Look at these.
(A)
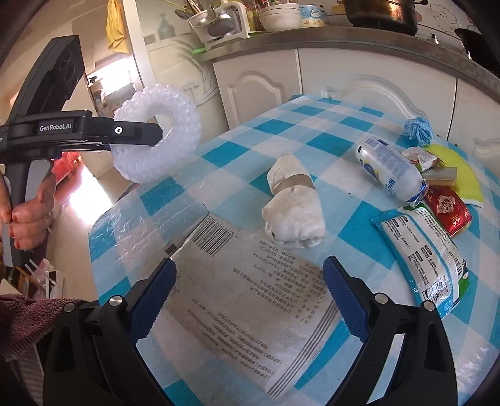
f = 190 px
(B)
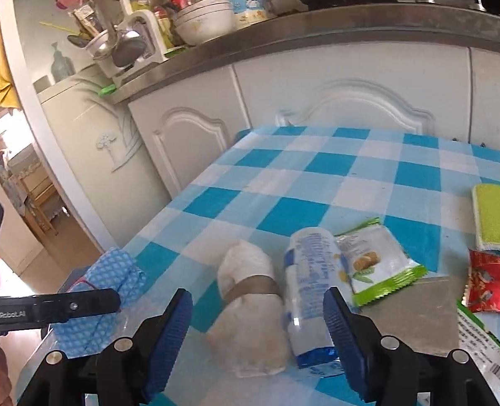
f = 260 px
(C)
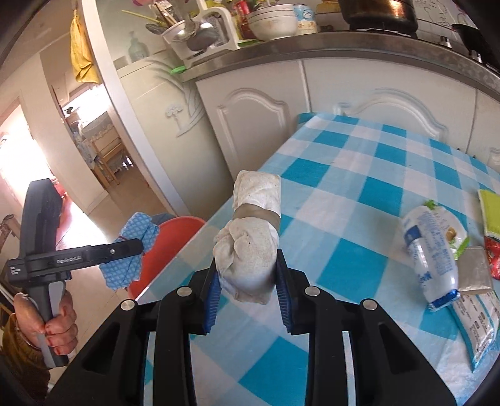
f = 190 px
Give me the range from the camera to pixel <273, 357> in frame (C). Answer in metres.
About 0.118 metres
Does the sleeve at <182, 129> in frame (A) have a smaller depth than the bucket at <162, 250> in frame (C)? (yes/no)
Yes
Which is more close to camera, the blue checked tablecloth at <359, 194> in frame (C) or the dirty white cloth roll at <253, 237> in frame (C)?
The dirty white cloth roll
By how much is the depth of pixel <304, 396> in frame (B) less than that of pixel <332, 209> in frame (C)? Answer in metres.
0.092 metres
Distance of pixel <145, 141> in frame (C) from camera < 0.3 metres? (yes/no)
No
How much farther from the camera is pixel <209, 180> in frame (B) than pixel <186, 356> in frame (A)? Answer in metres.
0.266 metres
